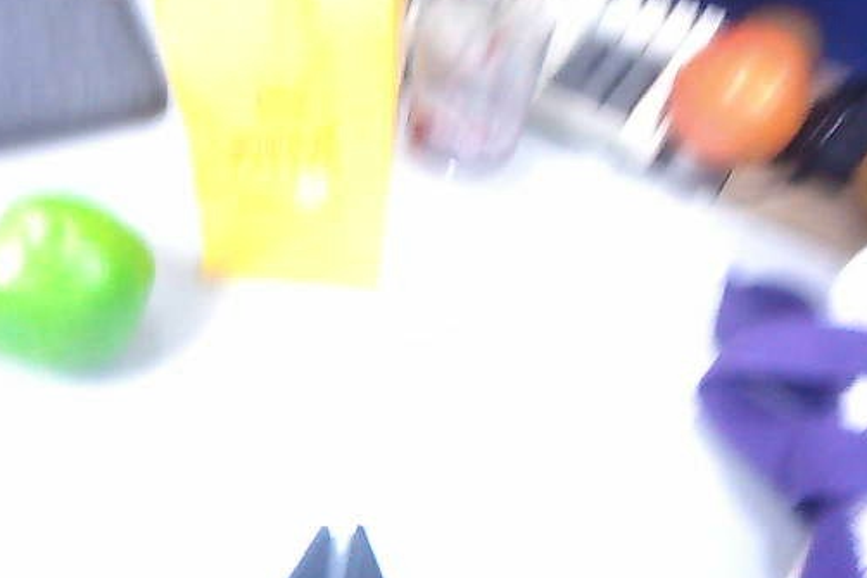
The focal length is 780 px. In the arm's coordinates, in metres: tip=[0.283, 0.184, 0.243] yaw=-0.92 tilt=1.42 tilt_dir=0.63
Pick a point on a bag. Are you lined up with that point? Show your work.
Bag: at (277, 28)
Spot straight below the gripper: below the picture
Error right in the picture ≈ -0.042 m
Error up in the picture ≈ 0.228 m
Picture right, in the arm's axes = (cos(yaw), sin(yaw)) = (cos(-0.92), sin(-0.92)) = (0.606, -0.796)
Picture up, in the arm's axes = (-sin(yaw), cos(yaw)) = (0.796, 0.606)
Move = error right × picture right + error up × picture up = -0.042 × (0.606, -0.796) + 0.228 × (0.796, 0.606) = (0.156, 0.172) m
New position = tip + move = (0.283, 0.184) + (0.156, 0.172) = (0.439, 0.356) m
Length of the move = √(0.156² + 0.172²) = 0.232 m
Lined up (within 0.02 m)? 0.232 ≥ 0.02, so no
